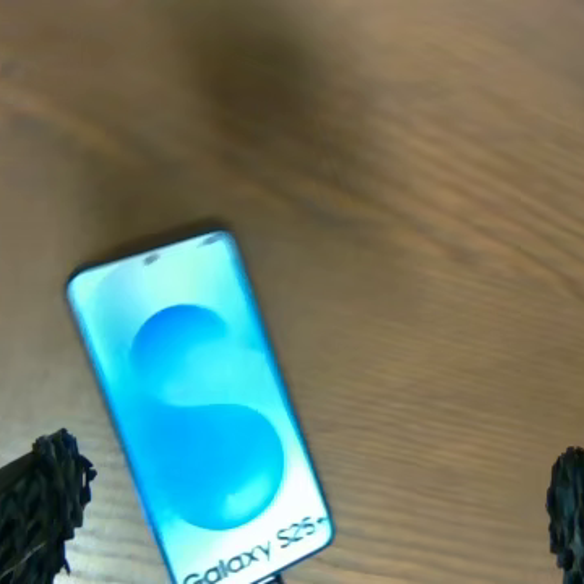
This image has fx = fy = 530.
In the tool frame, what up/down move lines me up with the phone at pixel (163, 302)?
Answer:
3.4 cm down.
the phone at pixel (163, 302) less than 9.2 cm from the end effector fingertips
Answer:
No.
